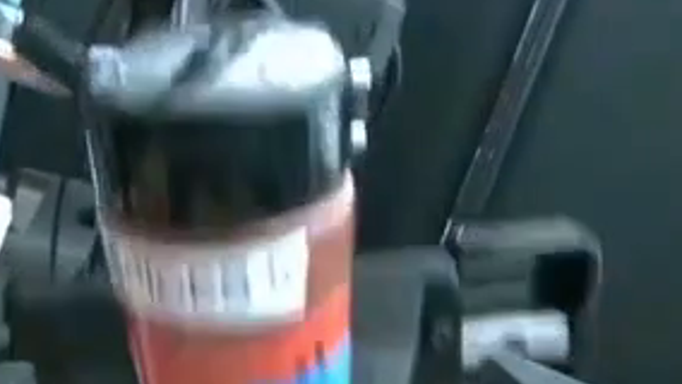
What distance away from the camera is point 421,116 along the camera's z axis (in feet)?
4.623

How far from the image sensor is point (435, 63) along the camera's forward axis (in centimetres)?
140.4

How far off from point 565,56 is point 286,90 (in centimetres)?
126.7

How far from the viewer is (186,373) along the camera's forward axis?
133 millimetres

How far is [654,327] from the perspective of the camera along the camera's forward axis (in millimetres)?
1409

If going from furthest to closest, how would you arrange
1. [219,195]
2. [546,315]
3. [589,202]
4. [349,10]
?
[589,202]
[349,10]
[546,315]
[219,195]

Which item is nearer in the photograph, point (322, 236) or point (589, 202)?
point (322, 236)

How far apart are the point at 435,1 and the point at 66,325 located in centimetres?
130.6

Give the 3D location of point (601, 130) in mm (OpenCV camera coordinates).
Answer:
(397, -92, 1344)

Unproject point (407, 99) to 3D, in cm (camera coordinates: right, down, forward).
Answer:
(10.5, -15.8, 142.1)

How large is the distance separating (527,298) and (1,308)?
0.138 meters

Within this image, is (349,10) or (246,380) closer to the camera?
(246,380)

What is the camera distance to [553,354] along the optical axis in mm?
218

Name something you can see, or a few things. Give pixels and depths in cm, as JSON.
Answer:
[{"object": "jar", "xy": [231, 303], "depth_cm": 12.7}]

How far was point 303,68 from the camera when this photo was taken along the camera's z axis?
0.405 feet

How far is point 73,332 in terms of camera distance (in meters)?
0.175

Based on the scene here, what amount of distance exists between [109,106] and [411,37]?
1.341m

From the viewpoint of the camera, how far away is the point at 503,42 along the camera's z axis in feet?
4.454
